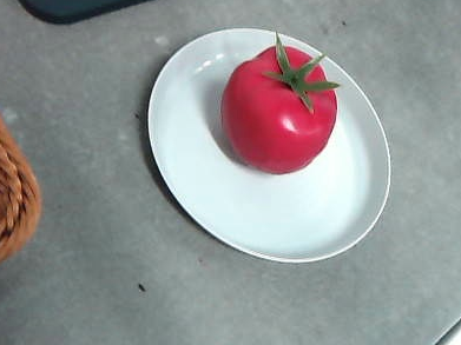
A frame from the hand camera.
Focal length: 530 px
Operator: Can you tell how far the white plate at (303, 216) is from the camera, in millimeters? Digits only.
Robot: 392
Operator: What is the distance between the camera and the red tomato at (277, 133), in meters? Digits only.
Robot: 0.334
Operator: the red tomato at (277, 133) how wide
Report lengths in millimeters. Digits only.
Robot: 75
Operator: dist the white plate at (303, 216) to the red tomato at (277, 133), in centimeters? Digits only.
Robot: 7.8
